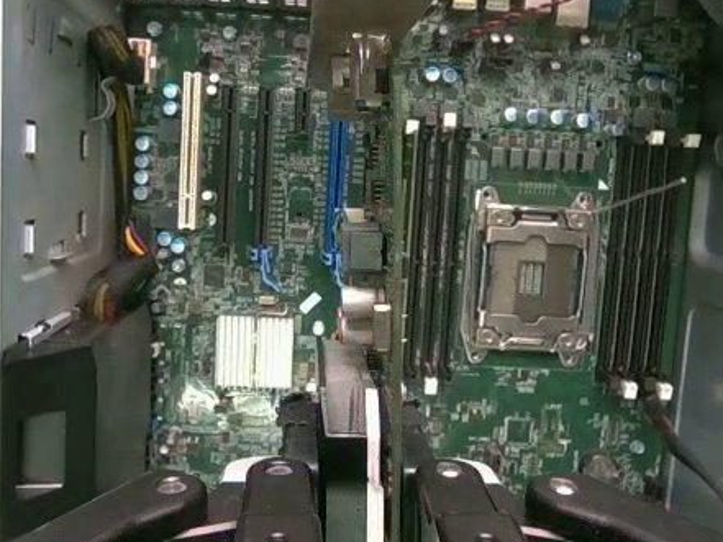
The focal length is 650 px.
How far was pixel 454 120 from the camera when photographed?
0.347 m

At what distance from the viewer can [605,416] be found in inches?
15.76

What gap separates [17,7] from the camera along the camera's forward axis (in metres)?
0.214

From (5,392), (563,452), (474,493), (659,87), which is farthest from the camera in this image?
(563,452)

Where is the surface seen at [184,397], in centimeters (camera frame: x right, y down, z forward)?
(-10.3, 7.3, 37.3)

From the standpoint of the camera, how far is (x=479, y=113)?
0.367 meters

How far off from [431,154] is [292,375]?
15.0cm

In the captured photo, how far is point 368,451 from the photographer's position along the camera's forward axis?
0.415ft

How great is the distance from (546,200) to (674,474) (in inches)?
7.08

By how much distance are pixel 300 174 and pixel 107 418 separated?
166 mm

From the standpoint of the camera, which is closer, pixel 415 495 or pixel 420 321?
pixel 415 495

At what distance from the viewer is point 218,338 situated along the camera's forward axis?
0.366 meters

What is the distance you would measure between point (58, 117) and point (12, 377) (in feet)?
0.363

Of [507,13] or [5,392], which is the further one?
[507,13]

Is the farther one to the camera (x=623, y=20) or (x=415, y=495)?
(x=623, y=20)

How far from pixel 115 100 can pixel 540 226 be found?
0.790 ft

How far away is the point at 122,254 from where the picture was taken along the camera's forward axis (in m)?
0.345

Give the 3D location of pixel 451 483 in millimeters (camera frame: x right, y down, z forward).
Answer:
(15, 35, 111)

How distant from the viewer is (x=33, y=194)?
24.2cm

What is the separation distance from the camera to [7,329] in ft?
0.743

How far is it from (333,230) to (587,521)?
0.903ft

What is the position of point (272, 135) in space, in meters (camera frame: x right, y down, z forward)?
(-0.050, -0.076, 0.356)

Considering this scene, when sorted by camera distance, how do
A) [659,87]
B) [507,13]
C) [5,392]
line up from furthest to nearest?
[659,87] > [507,13] > [5,392]
